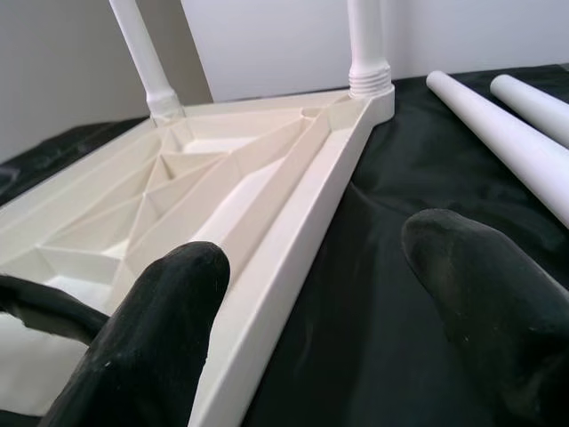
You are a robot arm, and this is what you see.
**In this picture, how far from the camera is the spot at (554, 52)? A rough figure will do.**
about 438 mm

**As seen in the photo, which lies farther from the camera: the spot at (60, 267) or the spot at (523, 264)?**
the spot at (60, 267)

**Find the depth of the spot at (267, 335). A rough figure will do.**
about 177 mm

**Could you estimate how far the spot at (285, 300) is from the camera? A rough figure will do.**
about 195 mm

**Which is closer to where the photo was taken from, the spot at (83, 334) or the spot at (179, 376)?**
the spot at (179, 376)

